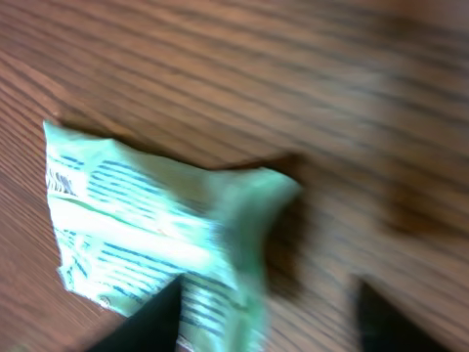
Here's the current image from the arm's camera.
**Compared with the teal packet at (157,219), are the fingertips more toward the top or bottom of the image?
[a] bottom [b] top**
a

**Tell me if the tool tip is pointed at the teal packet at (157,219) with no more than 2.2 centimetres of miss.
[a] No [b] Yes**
a

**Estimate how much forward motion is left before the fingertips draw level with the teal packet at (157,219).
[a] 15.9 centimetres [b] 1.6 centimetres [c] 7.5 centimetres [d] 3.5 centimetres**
d

